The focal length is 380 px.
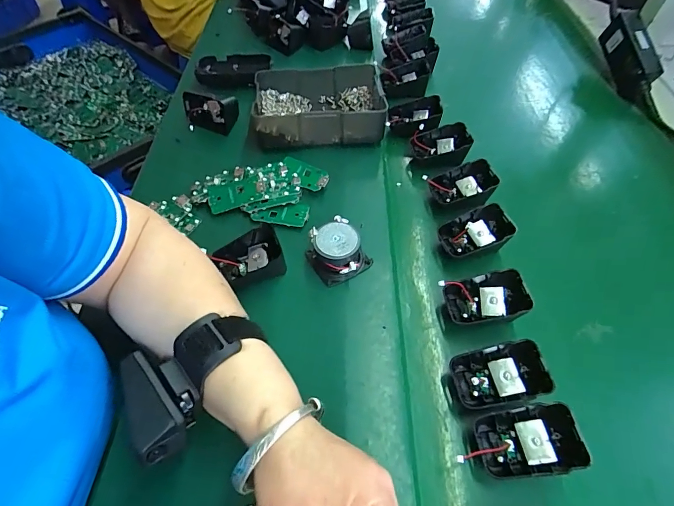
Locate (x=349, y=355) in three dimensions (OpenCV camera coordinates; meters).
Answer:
(0.011, 0.089, 0.329)

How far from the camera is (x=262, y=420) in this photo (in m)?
0.213

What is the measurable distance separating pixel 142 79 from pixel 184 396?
3.366 ft

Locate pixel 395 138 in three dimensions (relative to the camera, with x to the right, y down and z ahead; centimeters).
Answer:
(7.8, -15.2, 50.6)

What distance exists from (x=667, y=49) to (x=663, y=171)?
0.252 metres

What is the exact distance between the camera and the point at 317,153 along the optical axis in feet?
1.572

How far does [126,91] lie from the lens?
971 mm

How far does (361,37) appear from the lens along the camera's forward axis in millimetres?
613

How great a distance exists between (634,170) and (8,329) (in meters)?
0.801

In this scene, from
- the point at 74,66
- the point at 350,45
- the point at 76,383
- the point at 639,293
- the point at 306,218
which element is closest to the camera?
the point at 76,383

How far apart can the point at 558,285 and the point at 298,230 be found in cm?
68.0

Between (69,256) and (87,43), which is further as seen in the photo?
(87,43)

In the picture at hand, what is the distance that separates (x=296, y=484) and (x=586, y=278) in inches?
30.87

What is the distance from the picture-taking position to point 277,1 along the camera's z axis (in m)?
0.637

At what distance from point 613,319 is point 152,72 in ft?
4.064

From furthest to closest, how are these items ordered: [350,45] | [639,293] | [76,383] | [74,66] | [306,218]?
1. [74,66]
2. [639,293]
3. [350,45]
4. [306,218]
5. [76,383]

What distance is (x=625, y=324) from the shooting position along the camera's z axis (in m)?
0.718

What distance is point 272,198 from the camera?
0.421m

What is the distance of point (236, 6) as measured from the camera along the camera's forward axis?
68.8 cm

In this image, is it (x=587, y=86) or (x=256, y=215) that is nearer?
(x=256, y=215)

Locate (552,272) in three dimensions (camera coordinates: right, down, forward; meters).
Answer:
(0.482, 0.045, 0.850)

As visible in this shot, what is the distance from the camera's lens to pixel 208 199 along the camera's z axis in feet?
1.394

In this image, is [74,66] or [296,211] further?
[74,66]
